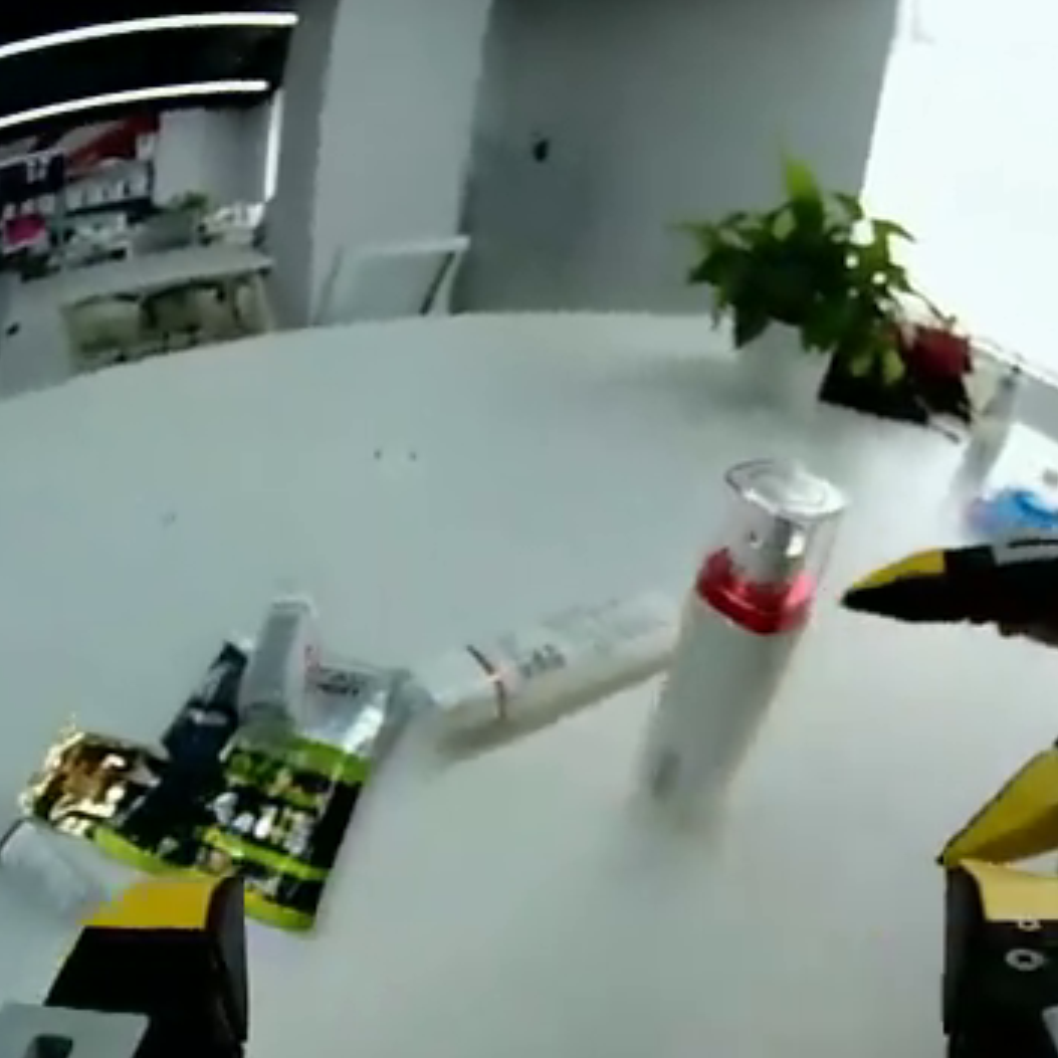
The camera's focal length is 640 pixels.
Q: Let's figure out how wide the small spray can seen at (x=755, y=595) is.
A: 42 mm
